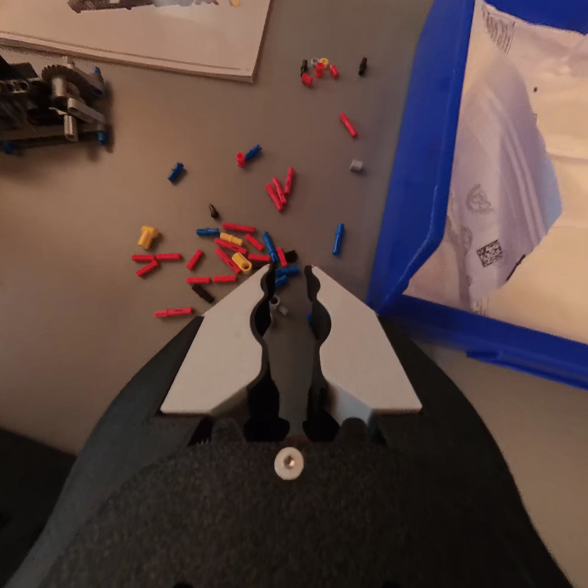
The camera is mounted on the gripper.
### What's the straight distance from the surface at <175, 156> over to the chassis @ <57, 105>?
[A] 8.5 cm [B] 4.0 cm
[A] 8.5 cm

### What's the straight distance from the surface at <427, 162> over to the surface at <137, 477>?
[A] 4.8 cm [B] 7.9 cm [C] 20.9 cm [D] 12.8 cm
[D] 12.8 cm

### What's the straight distance from the surface at <105, 424> over to the surface at <446, 34>?
[A] 20.6 cm [B] 12.3 cm [C] 34.5 cm [D] 7.4 cm
[A] 20.6 cm

### What's the straight distance from the surface at <300, 247> over to the surface at <406, 267>?
[A] 21.3 cm [B] 44.0 cm [C] 10.3 cm
[C] 10.3 cm

### what is distance of the chassis @ <57, 105> to the camera
[A] 80.6 cm [B] 17.9 cm [C] 38.0 cm
[B] 17.9 cm

### Which one is less deep in the scene, the surface at <137, 477> or the surface at <406, 267>?
[A] the surface at <406, 267> [B] the surface at <137, 477>
[B] the surface at <137, 477>

